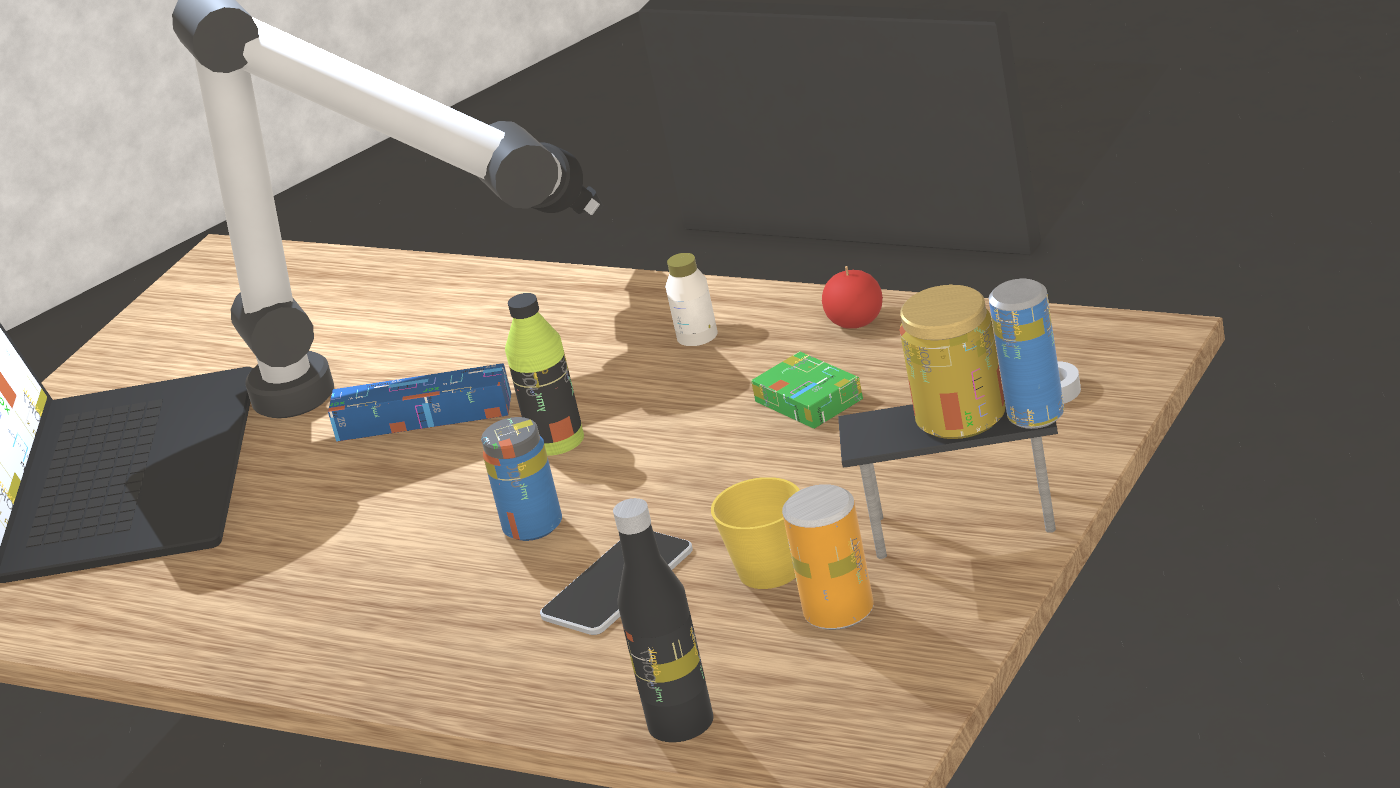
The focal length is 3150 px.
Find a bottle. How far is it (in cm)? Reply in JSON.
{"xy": [659, 633], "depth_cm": 273.1}
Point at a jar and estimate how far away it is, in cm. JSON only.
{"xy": [521, 479], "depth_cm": 307.5}
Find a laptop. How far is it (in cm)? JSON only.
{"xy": [114, 469], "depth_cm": 336.7}
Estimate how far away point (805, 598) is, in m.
2.886
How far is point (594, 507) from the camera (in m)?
3.149
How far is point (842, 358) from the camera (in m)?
3.308
